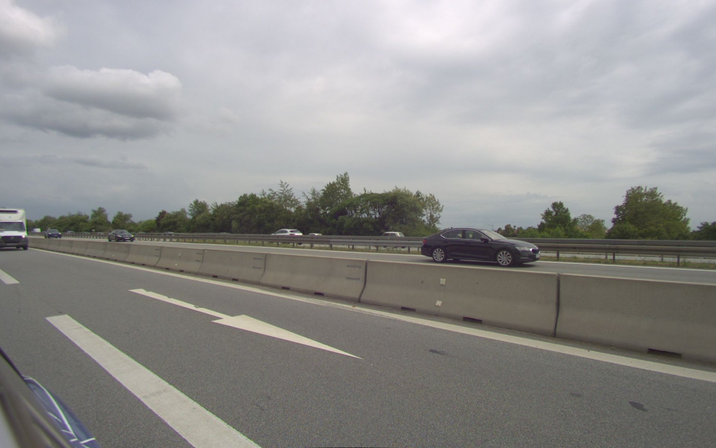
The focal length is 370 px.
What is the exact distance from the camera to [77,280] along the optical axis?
10904mm

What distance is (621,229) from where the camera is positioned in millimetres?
53027

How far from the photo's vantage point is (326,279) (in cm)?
817

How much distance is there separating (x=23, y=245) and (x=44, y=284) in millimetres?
25407

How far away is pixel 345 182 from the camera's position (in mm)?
67825

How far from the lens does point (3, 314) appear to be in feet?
21.6

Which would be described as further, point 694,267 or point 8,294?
point 694,267

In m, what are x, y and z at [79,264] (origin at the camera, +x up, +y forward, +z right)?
(-1.79, 16.33, -11.95)

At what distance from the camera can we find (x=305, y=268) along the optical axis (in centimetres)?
872

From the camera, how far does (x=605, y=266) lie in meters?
13.5

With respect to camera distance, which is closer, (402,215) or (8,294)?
(8,294)

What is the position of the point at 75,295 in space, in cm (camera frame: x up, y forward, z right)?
(-159, 835, -621)

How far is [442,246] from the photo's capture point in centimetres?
1535

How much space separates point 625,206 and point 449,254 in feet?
197

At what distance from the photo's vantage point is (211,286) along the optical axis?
9.61 meters

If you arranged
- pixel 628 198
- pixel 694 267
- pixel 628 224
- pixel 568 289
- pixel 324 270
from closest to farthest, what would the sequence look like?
pixel 568 289 < pixel 324 270 < pixel 694 267 < pixel 628 224 < pixel 628 198

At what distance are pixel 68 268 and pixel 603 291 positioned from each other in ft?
57.3

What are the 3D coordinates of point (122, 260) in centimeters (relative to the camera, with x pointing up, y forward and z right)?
(-164, 1694, -1045)

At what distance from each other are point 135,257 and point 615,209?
69.7 meters

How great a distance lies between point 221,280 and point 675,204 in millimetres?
96029

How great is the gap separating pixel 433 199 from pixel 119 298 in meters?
55.4

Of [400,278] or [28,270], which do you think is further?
[28,270]

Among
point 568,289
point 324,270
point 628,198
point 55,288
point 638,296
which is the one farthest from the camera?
point 628,198
